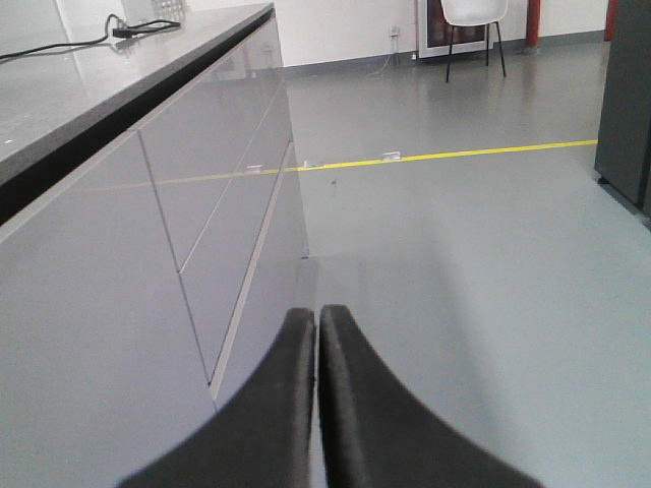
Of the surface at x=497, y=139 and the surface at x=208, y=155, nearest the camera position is the surface at x=208, y=155.
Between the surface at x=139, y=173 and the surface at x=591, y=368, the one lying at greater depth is the surface at x=591, y=368.
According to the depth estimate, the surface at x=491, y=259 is 1.734 metres from the camera.
